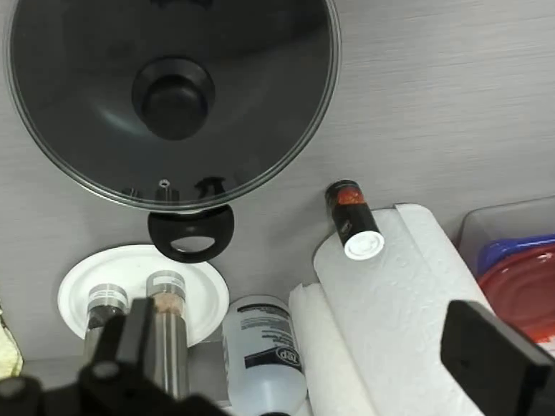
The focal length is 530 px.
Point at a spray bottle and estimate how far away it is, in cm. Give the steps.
Pixel: (266, 350)
Endpoints: (226, 370), (300, 362)
Apparent span = √((300 - 226)² + (370 - 362)²) = 74 px
Physical span ≈ 9.5 cm
Distance from the camera = focal length · physical span / apparent span = 530 · 9.5 / 74 = 68.0 cm
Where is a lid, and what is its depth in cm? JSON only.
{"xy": [255, 128], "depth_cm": 47.0}
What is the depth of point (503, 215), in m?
0.65
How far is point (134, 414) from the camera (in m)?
0.10
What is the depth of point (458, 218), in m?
0.66
